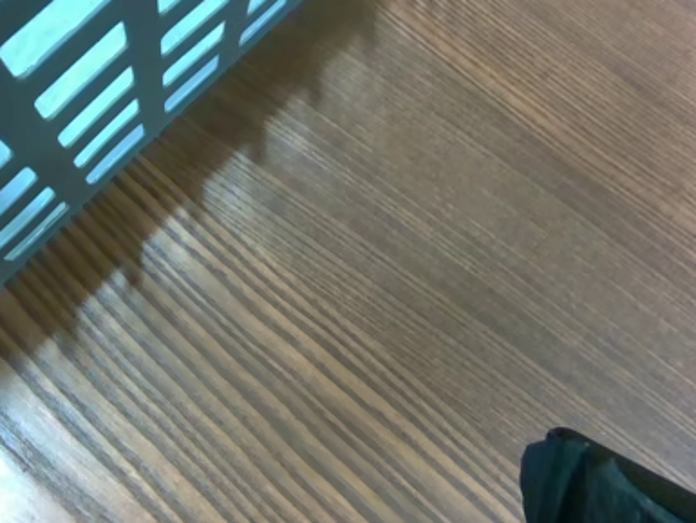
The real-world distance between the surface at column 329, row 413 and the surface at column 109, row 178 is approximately 127 mm.
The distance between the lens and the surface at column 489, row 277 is 259 mm.
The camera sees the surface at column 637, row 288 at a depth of 270 mm.
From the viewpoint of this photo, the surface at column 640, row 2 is 299 mm away.
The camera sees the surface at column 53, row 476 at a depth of 214 mm.
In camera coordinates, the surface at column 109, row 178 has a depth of 214 mm.
